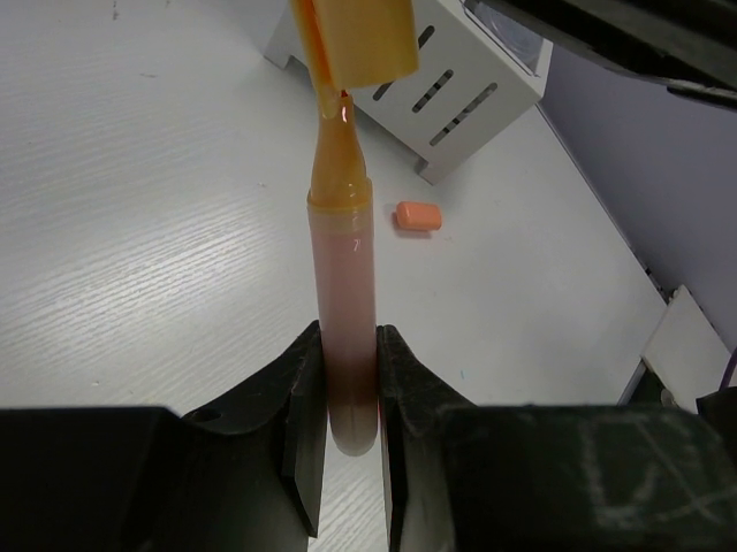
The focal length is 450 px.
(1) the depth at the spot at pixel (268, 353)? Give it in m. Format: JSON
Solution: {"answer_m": 0.288}
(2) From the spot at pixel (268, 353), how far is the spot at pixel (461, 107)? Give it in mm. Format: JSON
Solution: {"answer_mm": 240}
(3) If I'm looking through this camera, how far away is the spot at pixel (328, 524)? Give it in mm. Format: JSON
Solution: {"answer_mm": 94}
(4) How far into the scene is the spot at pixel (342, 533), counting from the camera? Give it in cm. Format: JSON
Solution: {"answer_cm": 27.2}
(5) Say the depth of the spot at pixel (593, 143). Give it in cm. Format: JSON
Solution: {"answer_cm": 62.6}
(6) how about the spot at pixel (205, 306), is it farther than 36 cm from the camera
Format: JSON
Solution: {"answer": false}
